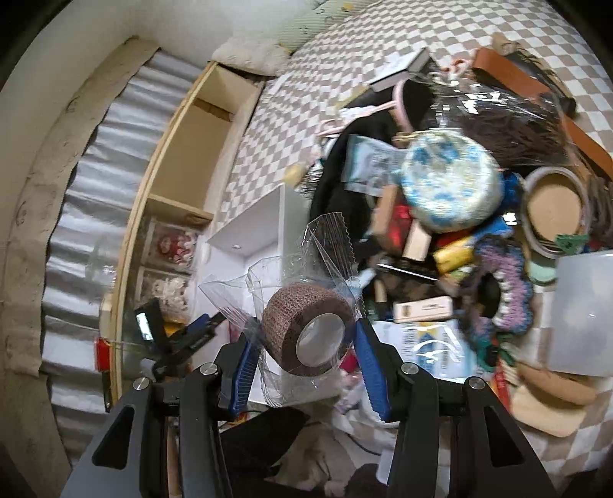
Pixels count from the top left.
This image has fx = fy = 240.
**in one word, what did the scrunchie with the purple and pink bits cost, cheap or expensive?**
unknown

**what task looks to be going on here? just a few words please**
sorting clutter into boxes

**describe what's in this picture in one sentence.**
a gripper with blue-lined fingers holds a brown roll in clear plastic wrap above a white box, with a messy pile of small items on a checkered cloth to the right and another robot gripper on the left.

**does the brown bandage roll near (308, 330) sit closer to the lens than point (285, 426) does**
Yes

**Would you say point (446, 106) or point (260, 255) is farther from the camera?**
Point (260, 255)

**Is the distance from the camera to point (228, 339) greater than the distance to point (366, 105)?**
Yes

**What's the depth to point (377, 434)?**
Approx. 24.3 centimetres

